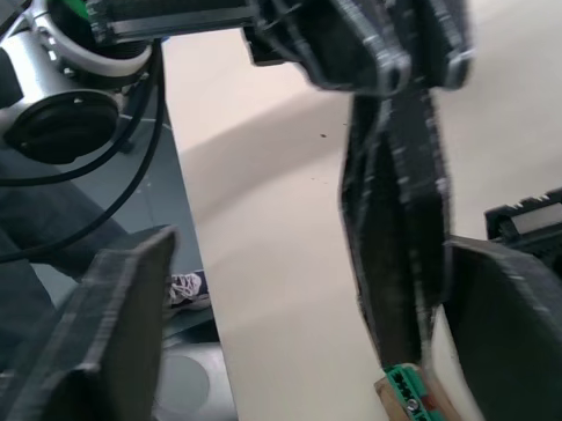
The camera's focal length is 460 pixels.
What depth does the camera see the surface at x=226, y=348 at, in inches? 10.8 inches
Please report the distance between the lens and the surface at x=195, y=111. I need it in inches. 16.0 inches
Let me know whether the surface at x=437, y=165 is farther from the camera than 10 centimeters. No
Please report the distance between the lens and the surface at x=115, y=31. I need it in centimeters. 11.3 centimeters
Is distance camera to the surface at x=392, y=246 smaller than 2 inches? No
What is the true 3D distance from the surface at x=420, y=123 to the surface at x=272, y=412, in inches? 8.4 inches
